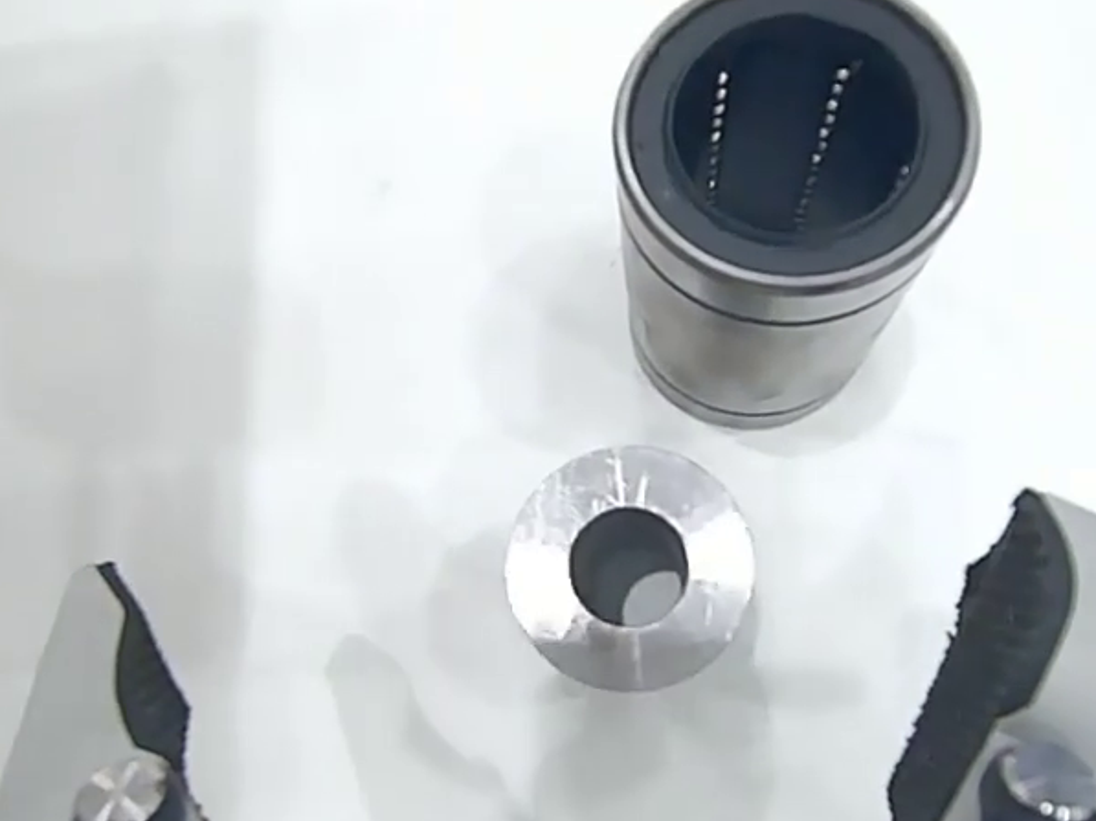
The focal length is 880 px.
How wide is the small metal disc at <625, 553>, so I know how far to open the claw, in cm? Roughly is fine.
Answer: 4 cm
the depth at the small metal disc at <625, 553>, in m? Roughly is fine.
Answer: 0.15 m
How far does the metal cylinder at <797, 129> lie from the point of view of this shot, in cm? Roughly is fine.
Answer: 14 cm
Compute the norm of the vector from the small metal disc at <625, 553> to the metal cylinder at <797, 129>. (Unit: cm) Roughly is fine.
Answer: 8 cm
